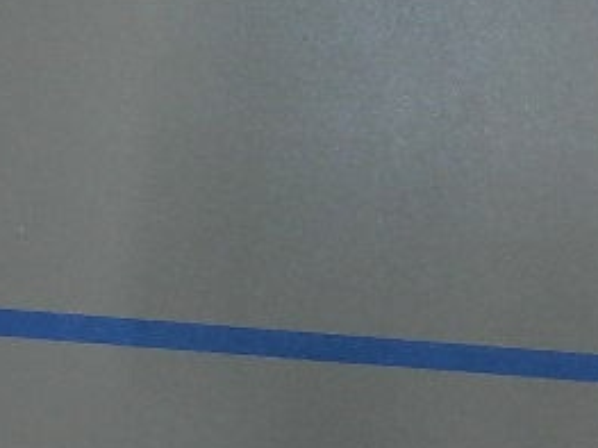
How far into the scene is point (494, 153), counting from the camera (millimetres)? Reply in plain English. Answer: Along the camera's viewing axis, point (494, 153) is 395 mm out.
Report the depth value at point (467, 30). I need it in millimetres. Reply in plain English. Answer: The camera depth at point (467, 30) is 409 mm.
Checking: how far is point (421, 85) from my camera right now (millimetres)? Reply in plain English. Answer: The camera is separated from point (421, 85) by 404 mm.
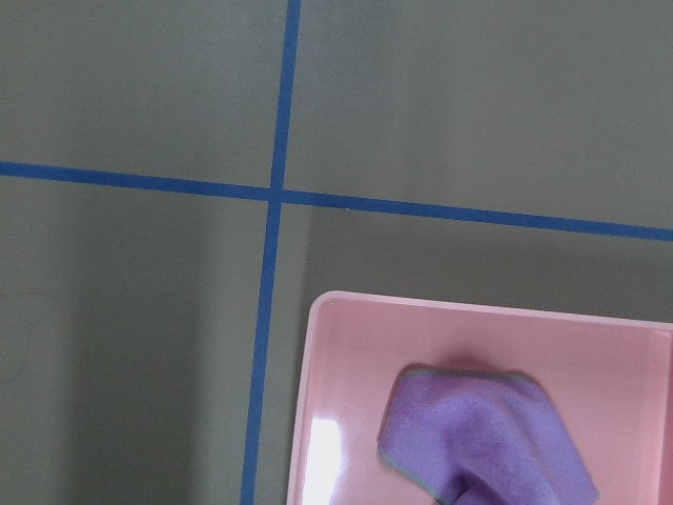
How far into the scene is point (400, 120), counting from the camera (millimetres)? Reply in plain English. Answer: Along the camera's viewing axis, point (400, 120) is 391 mm out.
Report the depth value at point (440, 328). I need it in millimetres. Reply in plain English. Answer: The camera depth at point (440, 328) is 389 mm.
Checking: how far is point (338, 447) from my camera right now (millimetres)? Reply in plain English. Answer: The camera is separated from point (338, 447) by 379 mm.
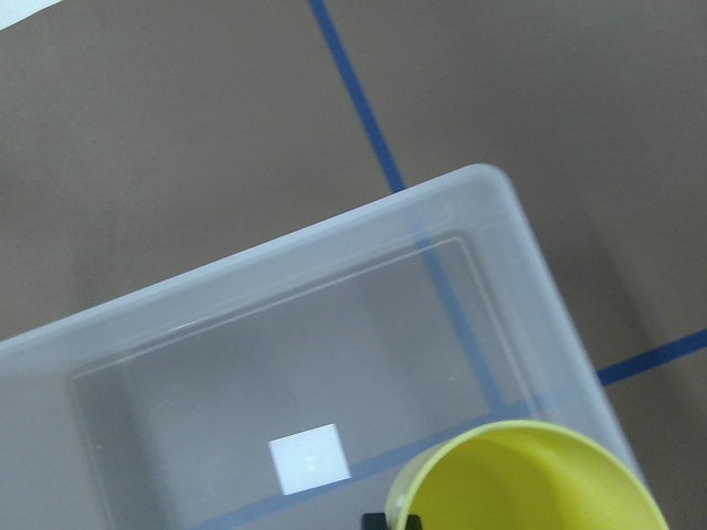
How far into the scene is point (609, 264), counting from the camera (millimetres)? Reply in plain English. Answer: Along the camera's viewing axis, point (609, 264) is 279 mm out.
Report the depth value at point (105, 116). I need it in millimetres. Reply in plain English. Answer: The camera depth at point (105, 116) is 339 mm.
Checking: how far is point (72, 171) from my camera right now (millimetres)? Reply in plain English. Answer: The camera is separated from point (72, 171) by 337 mm.
